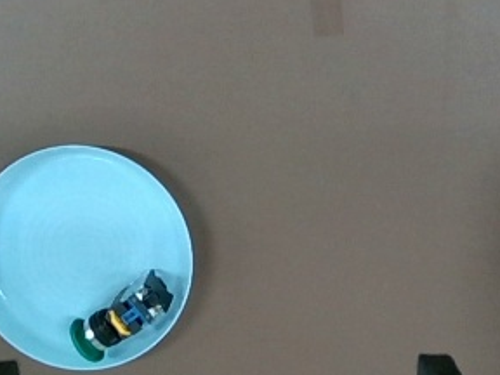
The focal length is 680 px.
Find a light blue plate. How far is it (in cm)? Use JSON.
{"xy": [44, 231], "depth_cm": 55.2}
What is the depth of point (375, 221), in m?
0.539
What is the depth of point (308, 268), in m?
0.545
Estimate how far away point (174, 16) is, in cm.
53.3
